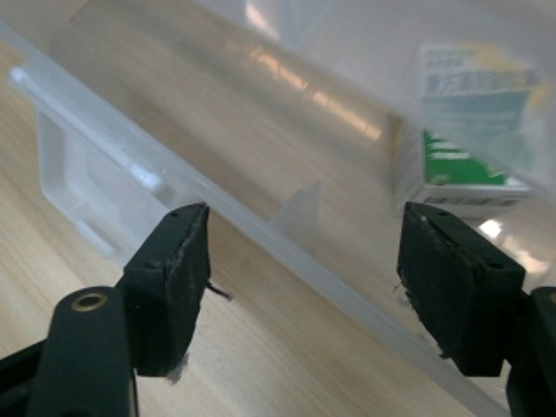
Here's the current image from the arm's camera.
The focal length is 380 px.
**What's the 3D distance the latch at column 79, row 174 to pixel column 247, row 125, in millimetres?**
98 millimetres

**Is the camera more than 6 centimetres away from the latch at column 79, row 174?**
yes

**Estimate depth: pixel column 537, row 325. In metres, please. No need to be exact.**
0.06 metres

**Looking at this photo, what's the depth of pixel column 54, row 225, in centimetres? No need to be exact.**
20 centimetres

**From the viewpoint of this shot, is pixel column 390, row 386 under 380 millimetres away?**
yes

